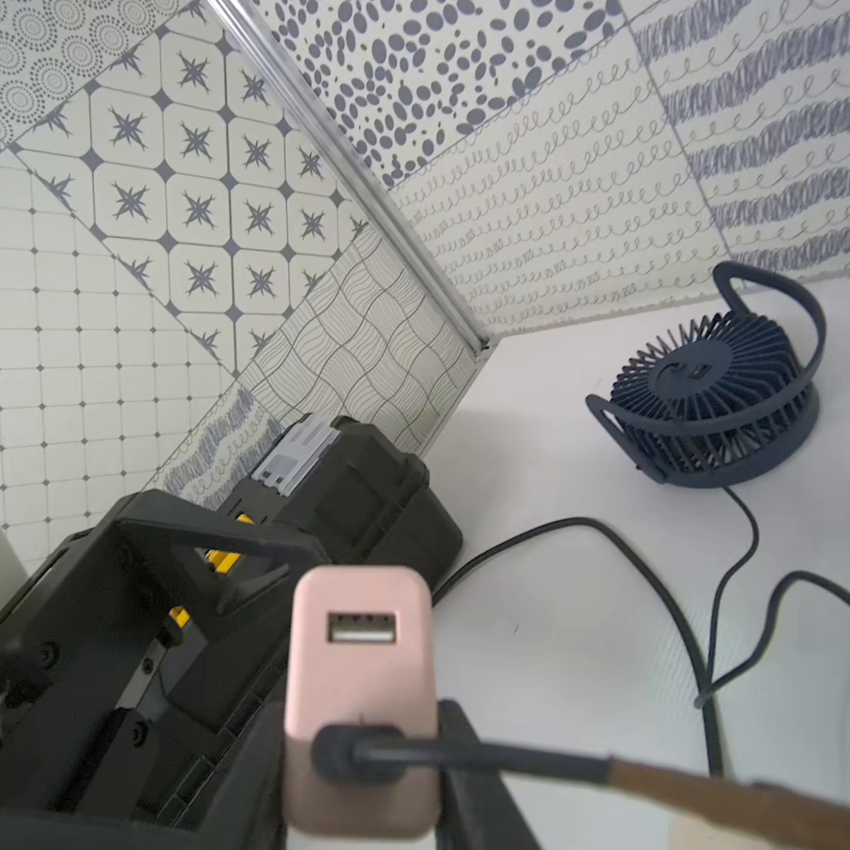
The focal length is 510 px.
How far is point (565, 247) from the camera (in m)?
0.641
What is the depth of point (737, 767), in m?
0.291
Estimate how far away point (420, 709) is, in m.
0.073
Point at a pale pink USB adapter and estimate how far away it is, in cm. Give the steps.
Pixel: (360, 671)
Endpoints: (286, 702), (435, 702)
Span in pixels = 435 - 286 = 149 px
Actual span ~ 2.2 cm
Distance from the camera = focal length * actual span / span in pixels = 510 * 2.2 / 149 = 7.5 cm
